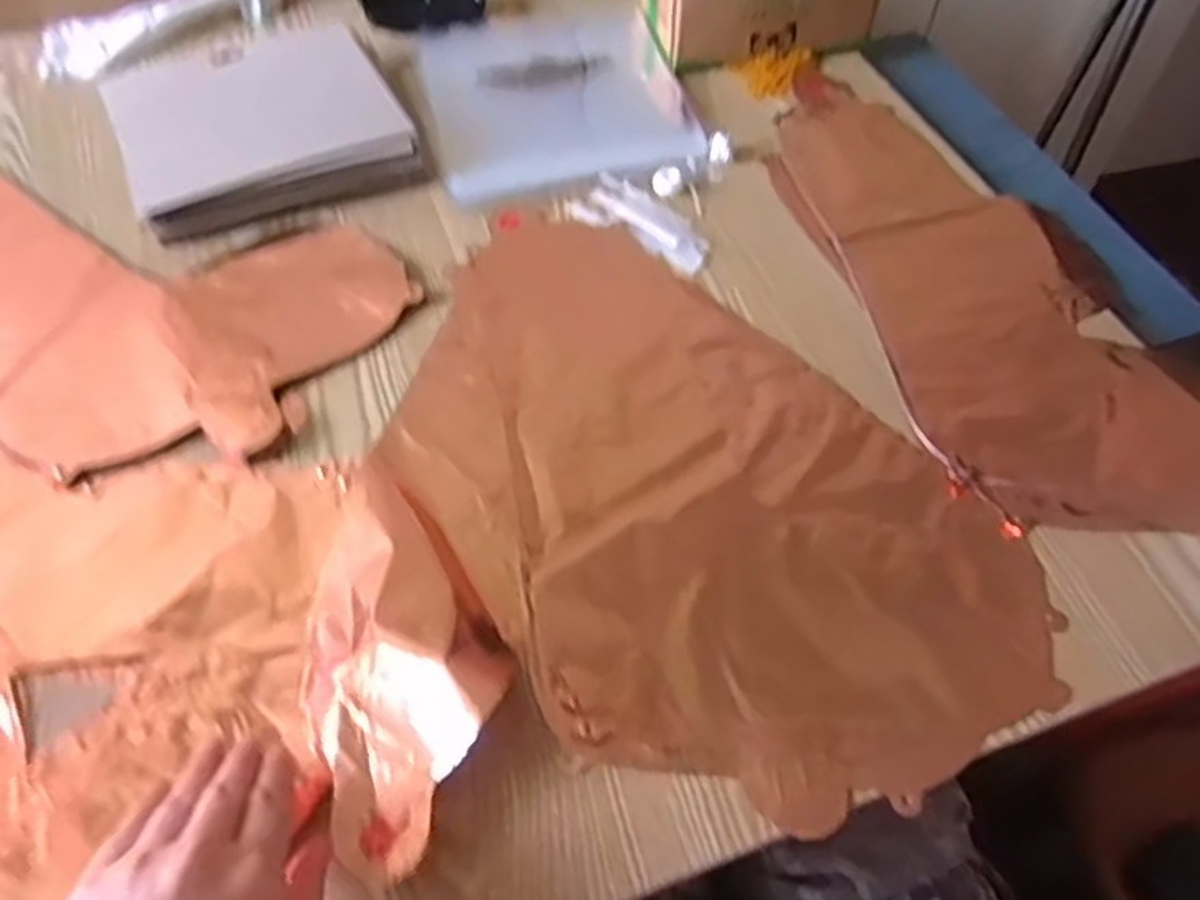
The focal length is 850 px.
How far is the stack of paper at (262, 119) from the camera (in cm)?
64.0
